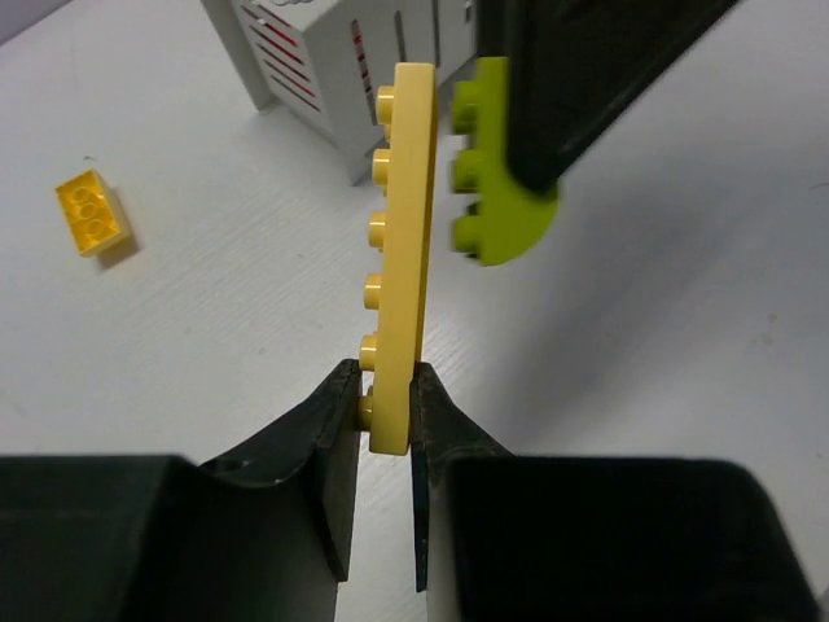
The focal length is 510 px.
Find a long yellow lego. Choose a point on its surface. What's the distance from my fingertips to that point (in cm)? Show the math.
Where the fingertips would meet: pixel (386, 373), depth ≈ 14.9 cm
Long yellow lego: pixel (407, 104), depth ≈ 12.5 cm
Ahead = object depth − fingertip depth = 12.5 − 14.9 = -2.4 cm
Right of the fingertips ≈ 0.6 cm
Down from the fingertips ≈ -6.9 cm
Straight-line distance = √(ahead² + right² + down²) = √((-2.4)² + 0.6² + (-6.9)²) = 7.3 cm
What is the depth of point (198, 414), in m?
0.32
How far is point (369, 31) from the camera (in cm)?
27.8
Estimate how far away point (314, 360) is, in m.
0.32
